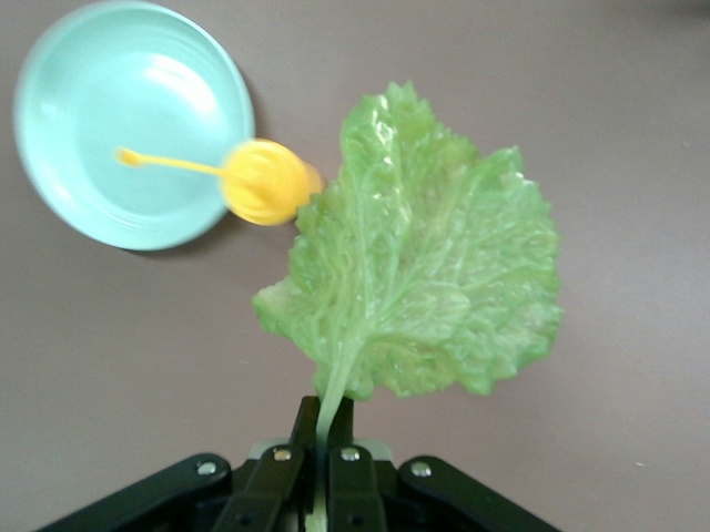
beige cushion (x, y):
Not visible
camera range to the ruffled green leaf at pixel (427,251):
134 millimetres
